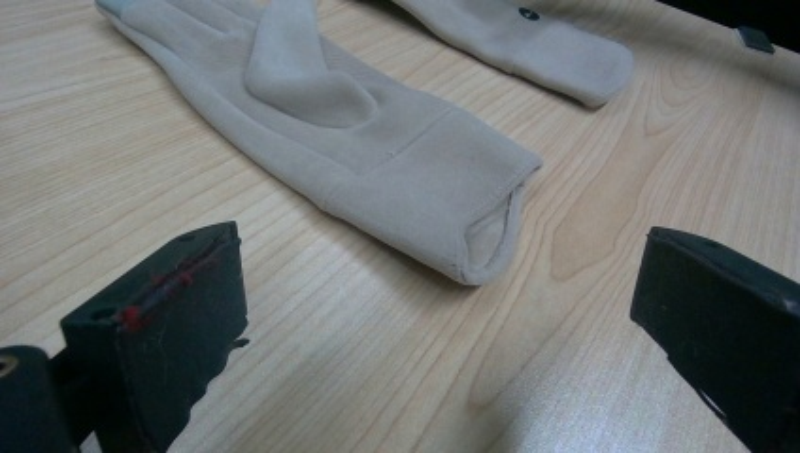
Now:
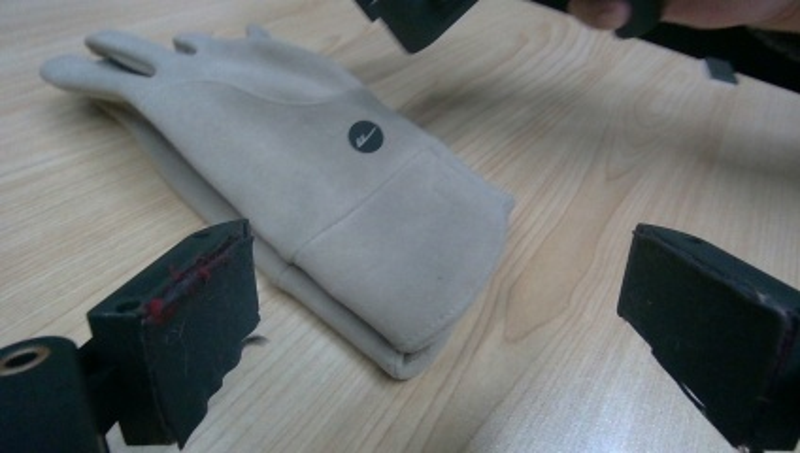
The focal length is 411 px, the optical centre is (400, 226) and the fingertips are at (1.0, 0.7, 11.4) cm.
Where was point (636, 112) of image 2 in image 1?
[672, 73]
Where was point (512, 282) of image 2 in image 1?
[556, 224]
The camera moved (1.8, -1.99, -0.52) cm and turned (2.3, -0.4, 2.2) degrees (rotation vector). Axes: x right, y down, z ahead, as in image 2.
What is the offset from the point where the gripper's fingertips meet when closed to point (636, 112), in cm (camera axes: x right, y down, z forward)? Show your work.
Match in image 1: (672, 73)
Lens distortion: small
Without the rotation = (672, 73) rotated by (-2.3, 0.4, -2.2) degrees = (666, 81)
Disparity in y = 81 - 112 = -31 px
Pixels from centre = 81 - 226 = -145 px
Depth = (focal length × move down - pixels from centre × move ahead) / disparity = (411 × (-1.99) - (-145) × (-0.52)) / (-31) = (-817.89 - 75.4) / (-31) = -893.29 / (-31) = 28.8 cm
Right of the camera ≈ 16.7 cm
Down from the camera ≈ -8.1 cm
Offset = (right, down, depth) - fingertips = (16.7, -8.1, 28.8) - (1.0, 0.7, 11.4) = (15.7, -8.8, 17.4) cm
Would closing now pinch that exact spot? no
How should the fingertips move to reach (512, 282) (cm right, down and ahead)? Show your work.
Match in image 1: (556, 224)
Lens distortion: small
Without the rotation = (556, 224) rotated by (-2.3, 0.4, -2.2) degrees = (559, 234)
Disparity in y = 234 - 282 = -48 px
Pixels from centre = 234 - 226 = 8 px
Depth = (focal length × move down - pixels from centre × move ahead) / disparity = (411 × (-1.99) - 8 × (-0.52)) / (-48) = (-817.89 - (-4.16)) / (-48) = -813.73 / (-48) = 17.0 cm
Right of the camera = (x - centre x) × depth / focal length = (512 - 400) × 17.0 / 411 = 4.6 cm
Down from the camera = (y - centre y) × depth / focal length = (282 - 226) × 17.0 / 411 = 2.3 cm
Offset = (right, down, depth) - fingertips = (4.6, 2.3, 17.0) - (1.0, 0.7, 11.4) = (3.6, 1.6, 5.6) cm
Would closing now pinch that exact spot? no
